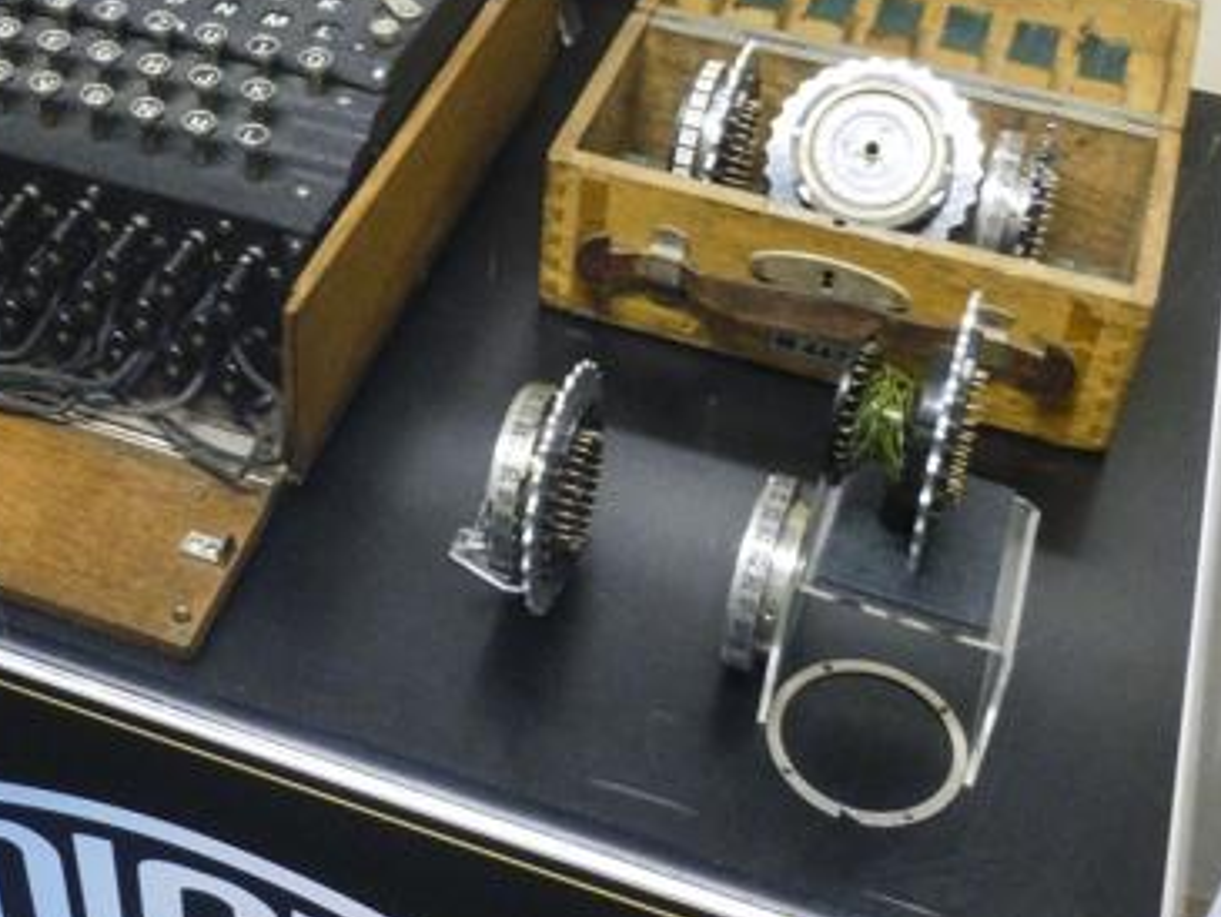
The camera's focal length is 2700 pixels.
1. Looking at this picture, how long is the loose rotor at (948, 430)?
Estimated 10.0 cm.
